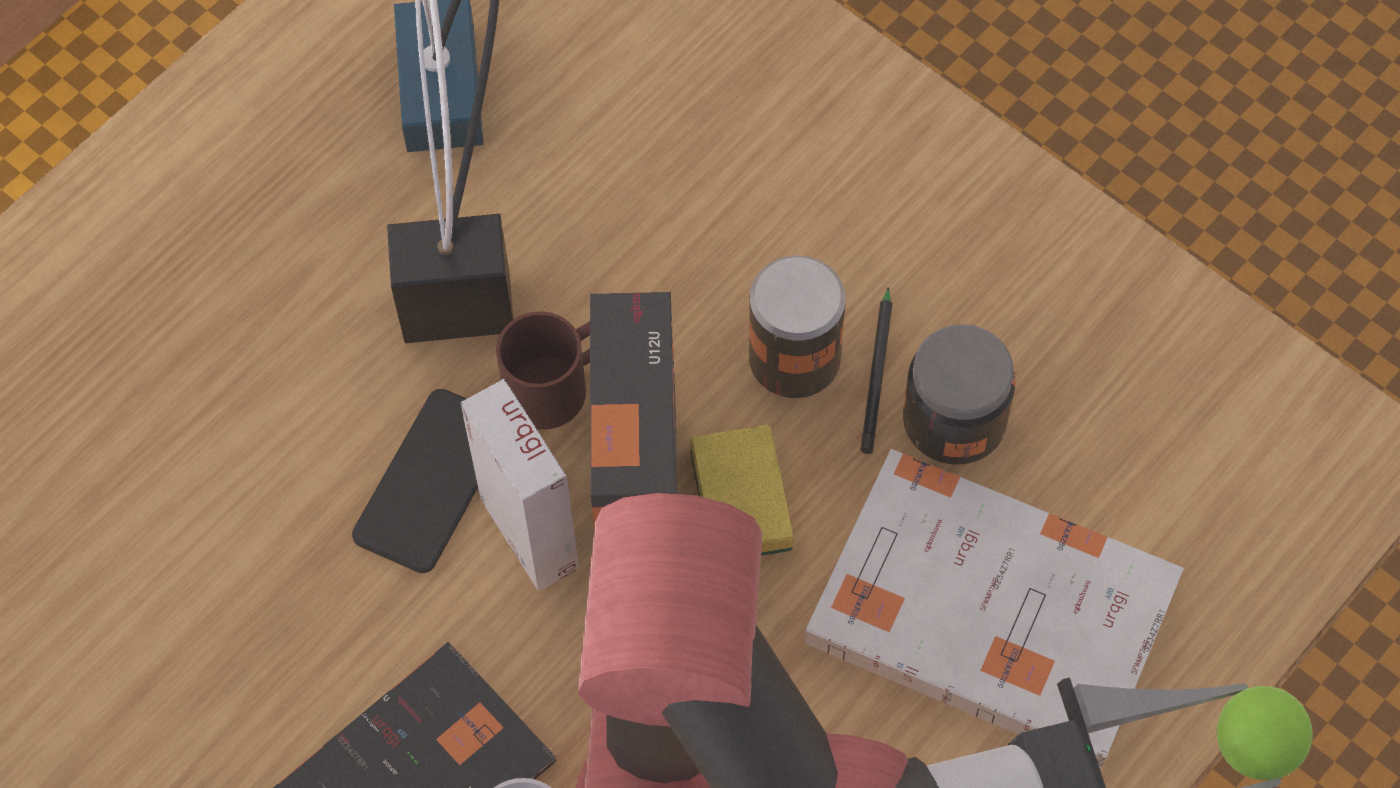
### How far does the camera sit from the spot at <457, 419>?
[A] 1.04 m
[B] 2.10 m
B

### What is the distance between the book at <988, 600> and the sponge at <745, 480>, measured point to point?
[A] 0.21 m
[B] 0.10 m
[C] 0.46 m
A

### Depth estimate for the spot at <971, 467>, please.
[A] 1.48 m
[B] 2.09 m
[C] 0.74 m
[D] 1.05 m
B

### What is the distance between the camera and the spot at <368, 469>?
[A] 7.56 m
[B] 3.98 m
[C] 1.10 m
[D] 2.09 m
D

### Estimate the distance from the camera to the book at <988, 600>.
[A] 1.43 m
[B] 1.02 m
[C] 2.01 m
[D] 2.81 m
C

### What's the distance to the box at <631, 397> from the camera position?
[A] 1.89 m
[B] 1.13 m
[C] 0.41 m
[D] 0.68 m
A

